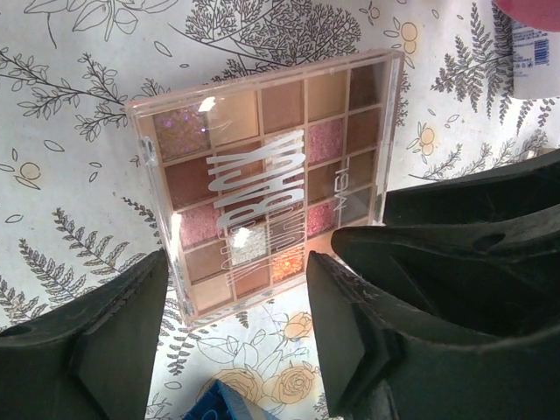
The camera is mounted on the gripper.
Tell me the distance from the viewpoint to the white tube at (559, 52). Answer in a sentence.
Measured from the camera, the white tube at (559, 52) is 22 centimetres away.
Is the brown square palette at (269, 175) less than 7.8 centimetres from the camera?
no
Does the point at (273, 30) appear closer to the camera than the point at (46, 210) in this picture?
no
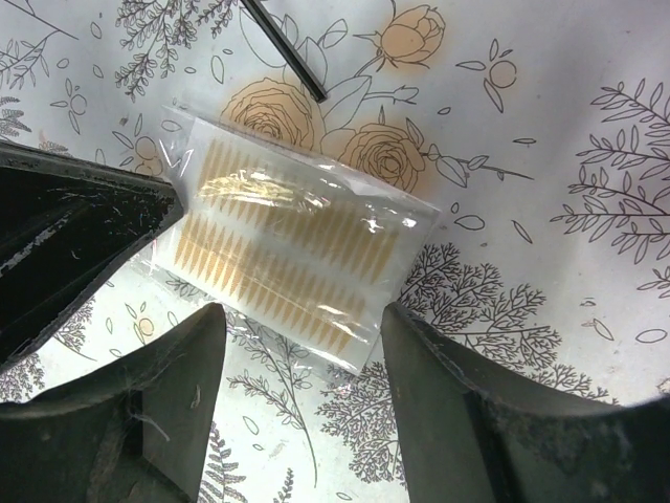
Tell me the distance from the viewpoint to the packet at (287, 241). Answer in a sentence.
Measured from the camera, the packet at (287, 241) is 16 centimetres away.
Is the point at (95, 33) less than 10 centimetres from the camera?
no
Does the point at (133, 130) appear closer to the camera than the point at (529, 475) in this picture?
no
